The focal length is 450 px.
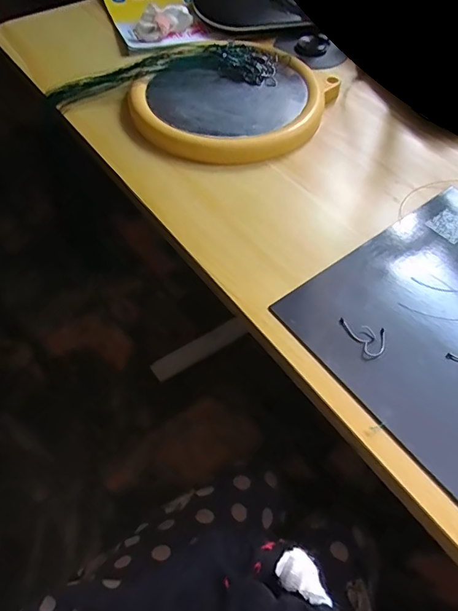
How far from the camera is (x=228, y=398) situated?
1.103m

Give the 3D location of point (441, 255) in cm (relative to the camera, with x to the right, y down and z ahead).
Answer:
(15.7, -3.7, 32.9)

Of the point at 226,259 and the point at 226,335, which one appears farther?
the point at 226,335

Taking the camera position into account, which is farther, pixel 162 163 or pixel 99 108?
pixel 99 108

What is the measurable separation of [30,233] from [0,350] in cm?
38.1

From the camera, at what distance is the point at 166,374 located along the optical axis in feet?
3.681

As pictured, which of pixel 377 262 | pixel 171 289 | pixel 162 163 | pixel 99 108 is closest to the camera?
pixel 377 262

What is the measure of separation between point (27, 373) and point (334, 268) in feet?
3.393

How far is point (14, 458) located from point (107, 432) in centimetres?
22.1

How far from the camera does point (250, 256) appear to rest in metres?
0.330

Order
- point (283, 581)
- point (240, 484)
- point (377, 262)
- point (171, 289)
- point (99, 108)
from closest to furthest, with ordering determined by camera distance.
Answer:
1. point (283, 581)
2. point (377, 262)
3. point (99, 108)
4. point (240, 484)
5. point (171, 289)

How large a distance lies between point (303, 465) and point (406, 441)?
2.760ft

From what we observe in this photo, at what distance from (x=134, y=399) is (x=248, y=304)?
86.1cm

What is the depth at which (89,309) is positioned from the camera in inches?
50.49

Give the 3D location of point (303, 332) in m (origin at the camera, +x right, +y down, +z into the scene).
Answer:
(0.049, 0.018, 0.293)

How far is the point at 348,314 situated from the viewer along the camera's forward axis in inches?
11.83

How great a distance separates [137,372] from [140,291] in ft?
0.894

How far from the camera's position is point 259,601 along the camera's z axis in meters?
0.203

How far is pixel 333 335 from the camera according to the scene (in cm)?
29.1

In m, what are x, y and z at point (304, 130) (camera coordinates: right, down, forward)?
(0.069, -0.159, 0.404)

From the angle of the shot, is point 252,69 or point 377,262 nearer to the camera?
point 377,262

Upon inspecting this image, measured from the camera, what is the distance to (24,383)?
113.5 cm

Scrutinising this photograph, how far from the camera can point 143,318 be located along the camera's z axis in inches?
49.99
